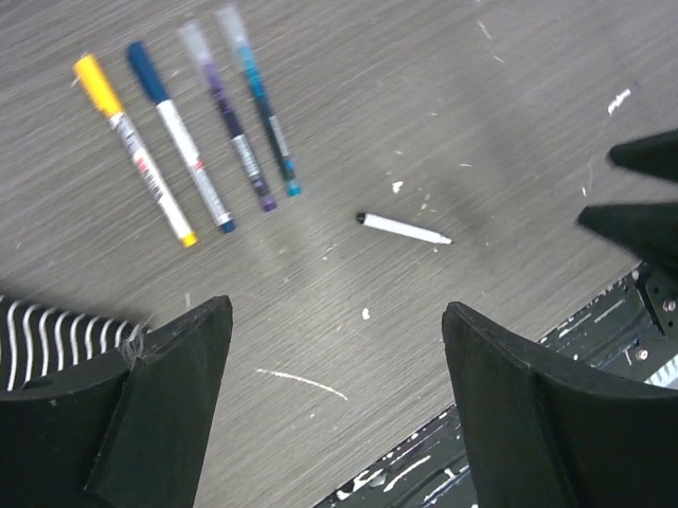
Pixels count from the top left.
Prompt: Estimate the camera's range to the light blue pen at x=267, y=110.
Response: 0.301 metres

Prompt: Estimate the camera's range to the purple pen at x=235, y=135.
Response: 0.298 metres

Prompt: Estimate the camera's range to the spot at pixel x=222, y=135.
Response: 0.302 metres

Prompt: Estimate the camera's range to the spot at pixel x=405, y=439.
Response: 0.356 metres

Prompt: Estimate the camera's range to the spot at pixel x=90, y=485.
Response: 0.071 metres

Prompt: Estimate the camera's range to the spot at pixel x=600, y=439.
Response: 0.067 metres

